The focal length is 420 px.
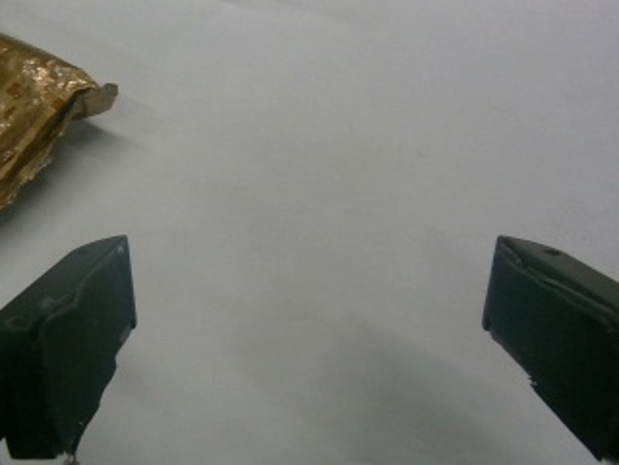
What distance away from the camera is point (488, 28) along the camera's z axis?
8.60 inches

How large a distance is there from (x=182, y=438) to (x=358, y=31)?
0.641 feet

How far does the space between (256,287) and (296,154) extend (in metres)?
0.060

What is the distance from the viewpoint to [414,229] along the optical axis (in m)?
0.158

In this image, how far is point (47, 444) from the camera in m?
0.060

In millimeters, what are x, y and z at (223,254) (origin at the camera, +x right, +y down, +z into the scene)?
(-31, 8, 149)

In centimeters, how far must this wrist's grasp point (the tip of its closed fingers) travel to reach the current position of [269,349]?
3.9

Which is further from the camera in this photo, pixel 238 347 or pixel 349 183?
pixel 349 183

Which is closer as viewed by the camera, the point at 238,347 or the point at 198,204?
the point at 238,347

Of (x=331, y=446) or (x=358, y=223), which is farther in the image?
(x=358, y=223)

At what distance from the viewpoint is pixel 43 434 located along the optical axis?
59 mm

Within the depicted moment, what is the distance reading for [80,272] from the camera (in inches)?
2.84

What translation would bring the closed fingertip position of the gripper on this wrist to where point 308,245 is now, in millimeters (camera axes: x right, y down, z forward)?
(1, -2, 40)

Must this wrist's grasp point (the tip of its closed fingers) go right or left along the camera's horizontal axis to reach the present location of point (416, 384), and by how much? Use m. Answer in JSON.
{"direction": "right", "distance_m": 0.034}

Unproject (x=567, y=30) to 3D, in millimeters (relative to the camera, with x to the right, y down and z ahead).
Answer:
(128, -101, 220)

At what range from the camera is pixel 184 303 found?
0.457 feet

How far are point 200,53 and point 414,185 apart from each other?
122 mm

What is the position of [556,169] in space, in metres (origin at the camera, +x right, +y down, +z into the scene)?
(0.097, -0.025, 0.175)

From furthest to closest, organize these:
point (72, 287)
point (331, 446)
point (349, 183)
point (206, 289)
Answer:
point (349, 183) → point (206, 289) → point (331, 446) → point (72, 287)

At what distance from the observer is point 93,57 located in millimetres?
199

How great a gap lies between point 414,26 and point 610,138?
0.102 meters

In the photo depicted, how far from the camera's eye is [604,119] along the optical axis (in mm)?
191

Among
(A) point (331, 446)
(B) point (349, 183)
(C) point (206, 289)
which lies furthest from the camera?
(B) point (349, 183)

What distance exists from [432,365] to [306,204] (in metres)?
0.070

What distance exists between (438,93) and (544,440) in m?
0.139

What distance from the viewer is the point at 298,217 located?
0.519 feet

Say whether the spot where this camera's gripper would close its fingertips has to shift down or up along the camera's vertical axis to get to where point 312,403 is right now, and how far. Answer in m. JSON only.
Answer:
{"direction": "down", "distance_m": 0.045}
